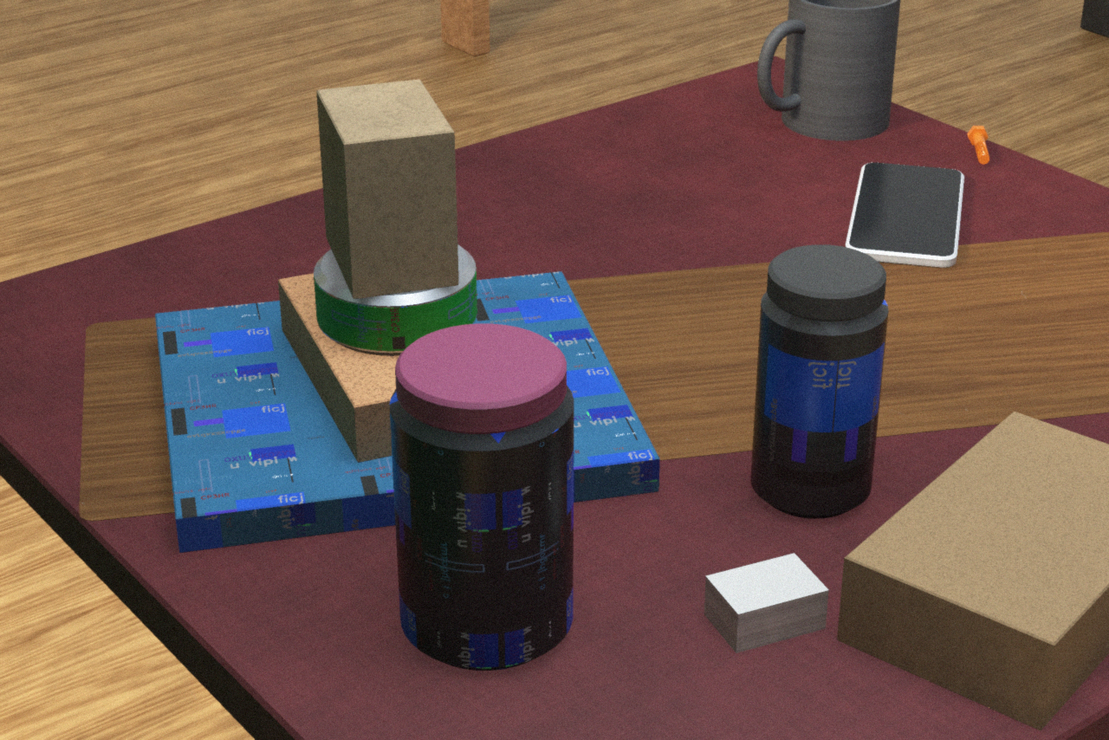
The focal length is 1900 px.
How long is the jar near (x=483, y=495), as best you can tell? No need to be exact.
Roughly 15 cm.

From where this photo was taken, how far away is the box near (x=389, y=187)? No need to be exact.
Roughly 93 cm.

Check whether the width of the jar near (x=483, y=495) is under 4.7 cm.
No.

